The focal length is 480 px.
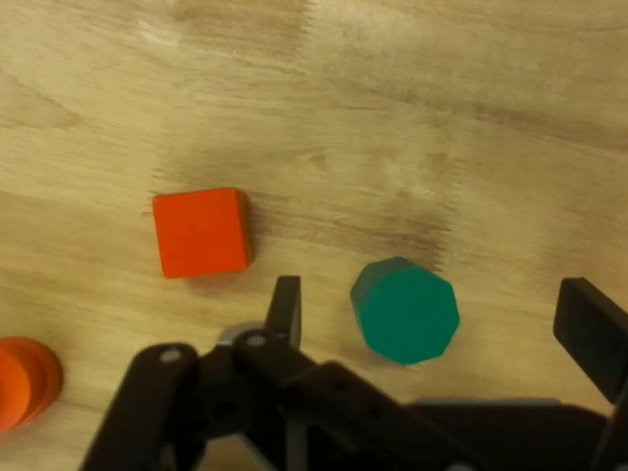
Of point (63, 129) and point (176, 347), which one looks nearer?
point (176, 347)

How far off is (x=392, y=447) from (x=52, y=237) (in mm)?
190

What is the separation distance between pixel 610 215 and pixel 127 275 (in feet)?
0.729

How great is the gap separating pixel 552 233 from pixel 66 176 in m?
0.219

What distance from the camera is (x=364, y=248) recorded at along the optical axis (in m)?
0.217

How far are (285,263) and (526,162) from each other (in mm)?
120

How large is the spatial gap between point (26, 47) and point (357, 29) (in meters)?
0.141

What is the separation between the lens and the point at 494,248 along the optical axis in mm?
219

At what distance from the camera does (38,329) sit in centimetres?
21.4

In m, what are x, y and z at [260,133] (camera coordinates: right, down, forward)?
(-0.023, -0.045, 0.213)

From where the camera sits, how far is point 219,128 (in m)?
0.213

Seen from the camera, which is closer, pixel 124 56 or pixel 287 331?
pixel 287 331

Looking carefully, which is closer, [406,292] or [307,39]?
[406,292]

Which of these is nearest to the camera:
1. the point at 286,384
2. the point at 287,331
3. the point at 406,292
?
the point at 286,384

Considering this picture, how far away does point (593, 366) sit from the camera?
0.133 meters

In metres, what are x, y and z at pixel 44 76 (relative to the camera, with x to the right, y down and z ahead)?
(-0.114, -0.067, 0.210)

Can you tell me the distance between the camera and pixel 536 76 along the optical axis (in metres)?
0.216

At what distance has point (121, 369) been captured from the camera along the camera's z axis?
216mm

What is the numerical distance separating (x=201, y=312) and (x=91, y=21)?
133 millimetres

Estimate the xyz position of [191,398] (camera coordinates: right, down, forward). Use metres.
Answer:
(-0.026, 0.034, 0.102)

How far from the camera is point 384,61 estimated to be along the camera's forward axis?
214mm

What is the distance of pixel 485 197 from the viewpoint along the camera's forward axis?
0.714ft

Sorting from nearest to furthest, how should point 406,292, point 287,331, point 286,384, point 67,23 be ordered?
point 286,384, point 287,331, point 406,292, point 67,23
